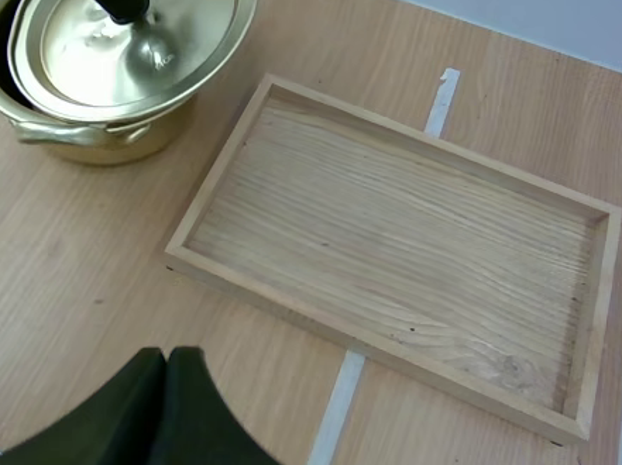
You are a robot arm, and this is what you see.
Figure out the length of the wooden tray located at (398,247).
a: 26 centimeters
b: 18 centimeters
Answer:
a
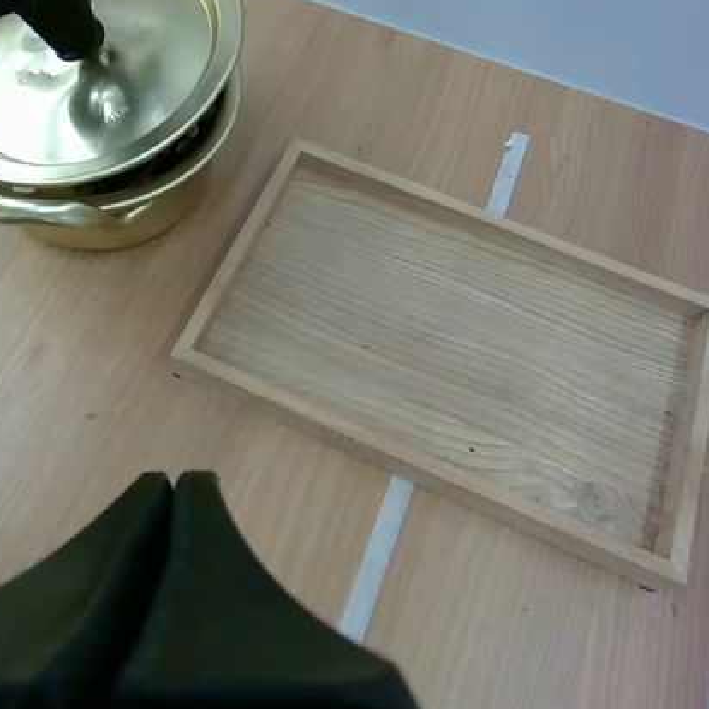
Figure out the length of the tray located at (454,334).
a: 111 centimeters
b: 26 centimeters
c: 69 centimeters
d: 42 centimeters
Answer:
b
